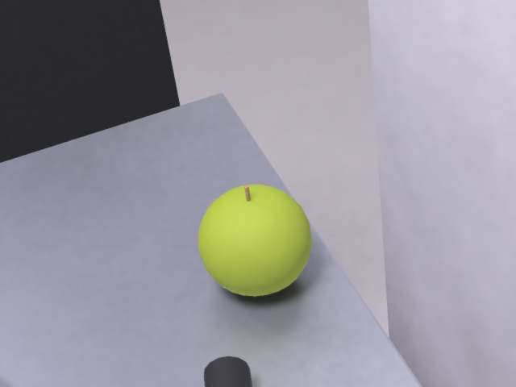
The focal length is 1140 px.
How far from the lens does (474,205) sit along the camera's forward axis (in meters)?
0.78

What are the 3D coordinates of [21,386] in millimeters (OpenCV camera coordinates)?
(-132, 107, 631)

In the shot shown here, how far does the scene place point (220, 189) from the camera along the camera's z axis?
0.74 m

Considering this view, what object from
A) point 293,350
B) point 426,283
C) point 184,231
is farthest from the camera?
point 426,283

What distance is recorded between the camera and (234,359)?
1.954ft

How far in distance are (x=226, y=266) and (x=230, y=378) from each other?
0.07 m

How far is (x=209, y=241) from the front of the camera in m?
0.64

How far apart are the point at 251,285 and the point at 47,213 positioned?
0.18 metres

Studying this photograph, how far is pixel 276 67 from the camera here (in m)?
2.35

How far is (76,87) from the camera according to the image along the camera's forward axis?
102.6 centimetres

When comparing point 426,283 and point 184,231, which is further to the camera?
point 426,283

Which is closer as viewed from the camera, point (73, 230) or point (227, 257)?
point (227, 257)

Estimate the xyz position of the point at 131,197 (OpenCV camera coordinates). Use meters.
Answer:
(-0.083, 0.002, 0.750)

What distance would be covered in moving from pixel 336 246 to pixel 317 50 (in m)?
0.61

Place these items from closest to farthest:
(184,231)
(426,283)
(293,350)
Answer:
(293,350)
(184,231)
(426,283)

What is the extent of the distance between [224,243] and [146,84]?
449 mm

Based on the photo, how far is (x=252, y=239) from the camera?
0.62m

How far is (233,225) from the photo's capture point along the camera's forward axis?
0.63 m

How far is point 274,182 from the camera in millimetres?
744

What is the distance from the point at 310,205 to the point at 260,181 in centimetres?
125.7

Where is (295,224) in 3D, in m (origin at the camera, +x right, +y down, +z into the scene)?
(0.021, 0.017, 0.636)

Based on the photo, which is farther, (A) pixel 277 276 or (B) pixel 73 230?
(B) pixel 73 230

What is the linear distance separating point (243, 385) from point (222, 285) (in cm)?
8.0
